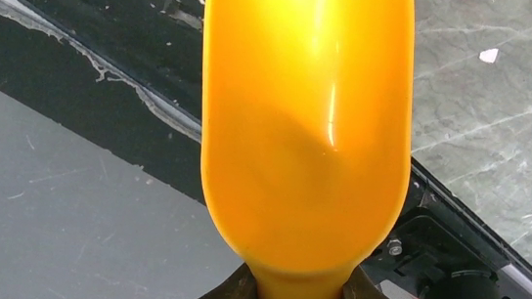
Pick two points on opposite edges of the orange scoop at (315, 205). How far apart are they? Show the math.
Real size ≈ 5.4 cm
Edge pixels: (206, 204), (402, 206)
Apparent size = √((402 − 206)² + (206 − 204)²) = 196 px
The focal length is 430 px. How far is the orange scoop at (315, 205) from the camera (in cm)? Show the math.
Distance from the camera = focal length × real size / apparent size = 430 × 5.4 / 196 = 11.8 cm
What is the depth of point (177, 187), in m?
0.285
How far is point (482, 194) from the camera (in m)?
0.309
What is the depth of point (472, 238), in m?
0.341
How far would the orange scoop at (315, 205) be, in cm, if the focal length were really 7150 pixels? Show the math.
Distance from the camera = focal length × real size / apparent size = 7150 × 5.4 / 196 = 197.0 cm
